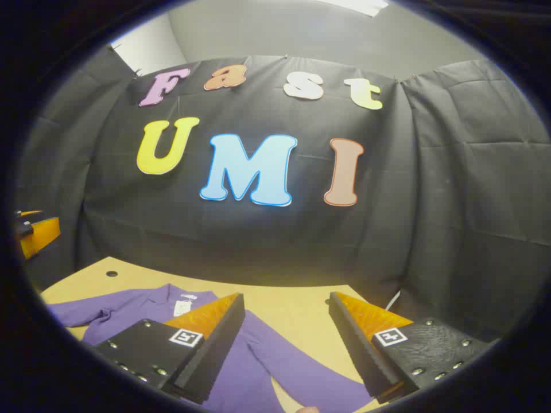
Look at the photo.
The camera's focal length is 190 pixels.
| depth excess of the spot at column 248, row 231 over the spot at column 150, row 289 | 22.8 centimeters |
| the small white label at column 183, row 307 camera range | 40.8 centimeters |
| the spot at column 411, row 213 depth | 65.7 centimeters |
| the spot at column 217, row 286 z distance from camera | 58.4 centimeters |
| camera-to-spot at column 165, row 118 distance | 68.0 centimeters |
